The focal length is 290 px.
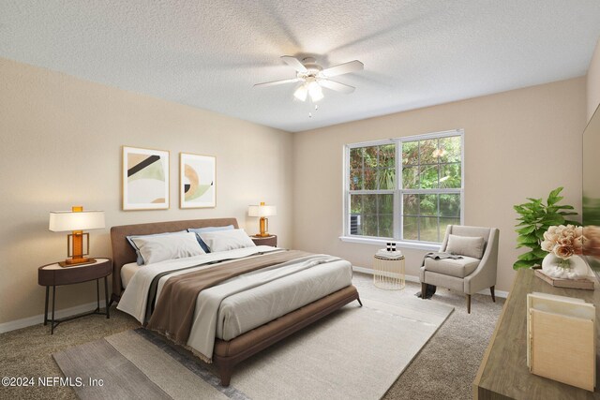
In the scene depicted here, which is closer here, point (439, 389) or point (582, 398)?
point (582, 398)

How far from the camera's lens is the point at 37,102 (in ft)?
10.3

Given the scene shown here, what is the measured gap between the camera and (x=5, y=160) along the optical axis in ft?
9.68

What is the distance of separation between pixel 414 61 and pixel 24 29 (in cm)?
353

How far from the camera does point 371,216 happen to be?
208 inches

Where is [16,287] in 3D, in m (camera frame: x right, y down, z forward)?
(-2.96, 0.91, 3.02)

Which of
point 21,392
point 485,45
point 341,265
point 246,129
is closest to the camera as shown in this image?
point 21,392

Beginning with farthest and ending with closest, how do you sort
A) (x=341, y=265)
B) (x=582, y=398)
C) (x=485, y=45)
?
(x=341, y=265) > (x=485, y=45) > (x=582, y=398)

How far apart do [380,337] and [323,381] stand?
88 centimetres

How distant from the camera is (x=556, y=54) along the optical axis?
9.34 ft

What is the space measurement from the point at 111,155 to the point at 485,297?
206 inches

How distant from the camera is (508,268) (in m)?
3.84

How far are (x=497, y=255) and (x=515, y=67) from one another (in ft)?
7.24

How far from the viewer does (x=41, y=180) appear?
3.18m

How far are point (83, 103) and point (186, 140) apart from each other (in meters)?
1.31

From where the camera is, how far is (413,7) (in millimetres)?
2145

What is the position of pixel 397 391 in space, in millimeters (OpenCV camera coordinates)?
(683, 1347, 2043)

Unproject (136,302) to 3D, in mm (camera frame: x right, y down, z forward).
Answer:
(-1699, 1061, 3012)

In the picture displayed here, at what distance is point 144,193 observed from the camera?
158 inches

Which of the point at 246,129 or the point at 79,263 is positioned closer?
the point at 79,263

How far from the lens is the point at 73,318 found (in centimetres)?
319

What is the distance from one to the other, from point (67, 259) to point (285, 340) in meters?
2.68

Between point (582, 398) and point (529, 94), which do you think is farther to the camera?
point (529, 94)
